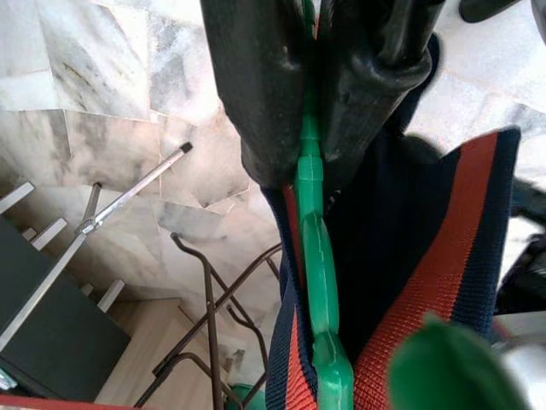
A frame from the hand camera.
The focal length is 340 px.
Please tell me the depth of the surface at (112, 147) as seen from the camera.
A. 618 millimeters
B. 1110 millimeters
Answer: B.
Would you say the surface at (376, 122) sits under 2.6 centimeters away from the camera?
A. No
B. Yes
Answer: A.
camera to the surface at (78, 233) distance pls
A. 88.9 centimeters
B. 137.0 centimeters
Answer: A.
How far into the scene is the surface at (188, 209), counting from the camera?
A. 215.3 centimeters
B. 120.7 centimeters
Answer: B.
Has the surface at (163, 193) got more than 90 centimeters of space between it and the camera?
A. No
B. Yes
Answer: B.
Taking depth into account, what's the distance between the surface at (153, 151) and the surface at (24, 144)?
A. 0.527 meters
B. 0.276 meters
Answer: A.
